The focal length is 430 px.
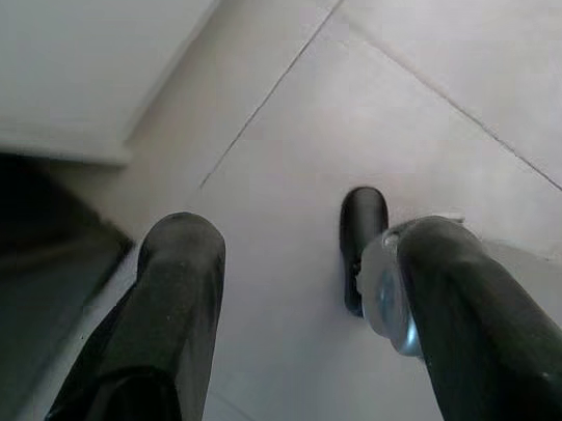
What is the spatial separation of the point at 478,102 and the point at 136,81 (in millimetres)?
457

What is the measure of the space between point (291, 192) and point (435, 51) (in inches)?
11.21

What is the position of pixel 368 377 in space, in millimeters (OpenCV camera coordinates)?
(131, 251, 624)

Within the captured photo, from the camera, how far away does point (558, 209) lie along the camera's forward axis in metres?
0.598

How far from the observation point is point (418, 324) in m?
0.093

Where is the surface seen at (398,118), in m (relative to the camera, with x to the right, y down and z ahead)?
(0.168, -0.131, 0.606)

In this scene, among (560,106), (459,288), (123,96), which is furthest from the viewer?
(560,106)

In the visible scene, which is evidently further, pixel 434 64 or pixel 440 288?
pixel 434 64

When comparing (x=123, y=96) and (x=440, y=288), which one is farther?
(x=123, y=96)

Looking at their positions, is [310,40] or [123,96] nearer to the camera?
[123,96]

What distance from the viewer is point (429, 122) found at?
23.75 inches

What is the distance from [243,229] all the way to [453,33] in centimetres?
40.7

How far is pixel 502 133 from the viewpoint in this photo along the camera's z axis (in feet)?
1.960

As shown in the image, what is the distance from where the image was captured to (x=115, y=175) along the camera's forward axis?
2.077 ft

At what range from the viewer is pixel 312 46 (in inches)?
24.02

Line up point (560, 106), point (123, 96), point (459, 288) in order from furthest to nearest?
point (560, 106)
point (123, 96)
point (459, 288)

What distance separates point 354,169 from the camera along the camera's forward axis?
61.3 cm

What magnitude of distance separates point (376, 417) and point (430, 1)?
0.611 m

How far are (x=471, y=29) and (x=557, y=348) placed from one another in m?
0.641

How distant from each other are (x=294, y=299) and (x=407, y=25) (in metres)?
0.425

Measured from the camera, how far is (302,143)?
61.6 cm

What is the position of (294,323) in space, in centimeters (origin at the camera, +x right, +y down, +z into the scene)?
(2.0, 16.8, 62.8)

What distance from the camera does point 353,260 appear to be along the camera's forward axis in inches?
23.28
